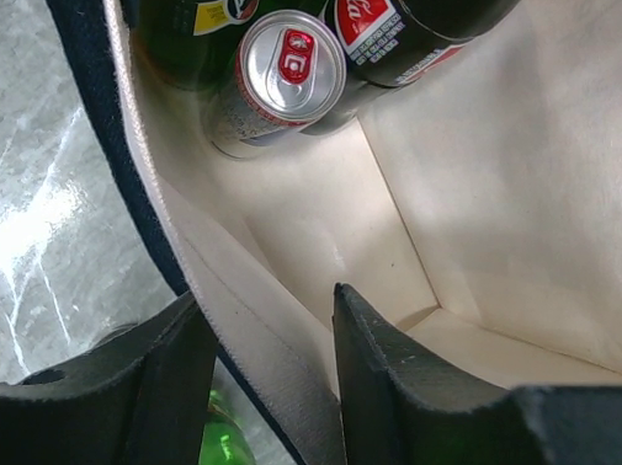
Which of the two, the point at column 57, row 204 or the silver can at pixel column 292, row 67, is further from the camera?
the point at column 57, row 204

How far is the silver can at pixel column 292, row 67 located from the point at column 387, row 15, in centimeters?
4.8 centimeters

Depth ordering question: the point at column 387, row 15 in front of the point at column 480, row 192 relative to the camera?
yes

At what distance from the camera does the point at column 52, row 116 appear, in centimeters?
30.7 centimeters

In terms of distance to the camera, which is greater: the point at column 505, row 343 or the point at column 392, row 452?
the point at column 505, row 343

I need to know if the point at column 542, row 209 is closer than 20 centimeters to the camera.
no

